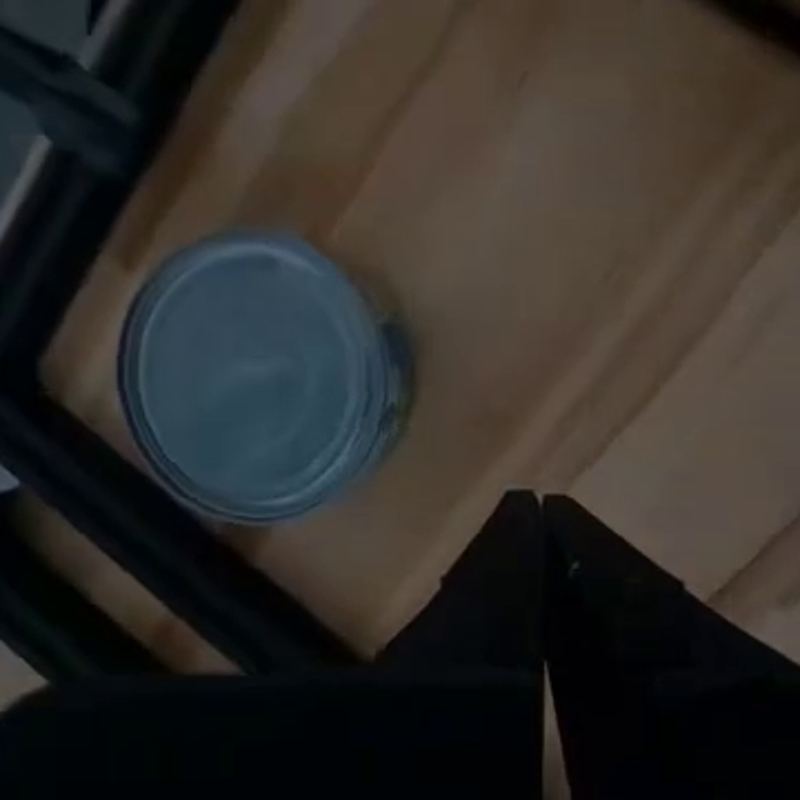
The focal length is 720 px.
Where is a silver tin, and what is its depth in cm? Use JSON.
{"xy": [247, 374], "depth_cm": 21.8}
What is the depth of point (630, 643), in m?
0.064
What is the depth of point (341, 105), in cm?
23.0
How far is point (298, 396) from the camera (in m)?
0.216
